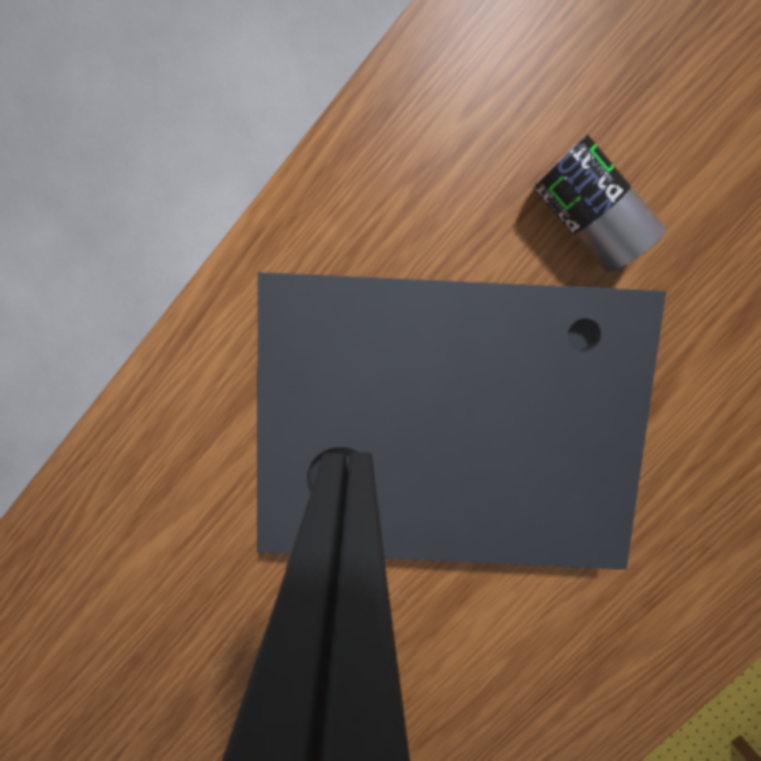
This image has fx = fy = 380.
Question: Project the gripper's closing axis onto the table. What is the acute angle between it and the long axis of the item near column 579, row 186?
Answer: 48°

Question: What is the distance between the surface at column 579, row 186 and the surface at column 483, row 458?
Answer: 4.6 in

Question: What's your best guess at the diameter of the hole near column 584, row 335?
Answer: 0.6 in

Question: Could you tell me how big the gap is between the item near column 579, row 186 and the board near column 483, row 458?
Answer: 0.3 in

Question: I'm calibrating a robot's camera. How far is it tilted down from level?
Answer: 83°

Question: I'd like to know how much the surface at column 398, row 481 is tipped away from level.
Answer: 0°

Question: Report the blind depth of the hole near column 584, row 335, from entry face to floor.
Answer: 0.3 in

